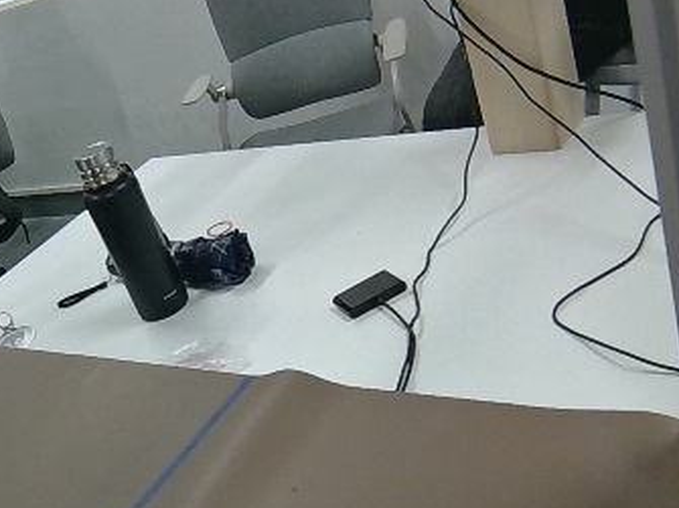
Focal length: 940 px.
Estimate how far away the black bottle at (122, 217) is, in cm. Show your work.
Actual size: about 23.1 cm
Opposite edges: (89, 149), (171, 314)
Size in the image = sqrt((171 - 89)^2 + (314 - 149)^2) = 184 px
Distance = focal length * actual size / size in the image = 940 * 23.1 / 184 = 118.0 cm
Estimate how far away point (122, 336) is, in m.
1.208
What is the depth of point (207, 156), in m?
1.656
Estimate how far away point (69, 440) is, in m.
0.845
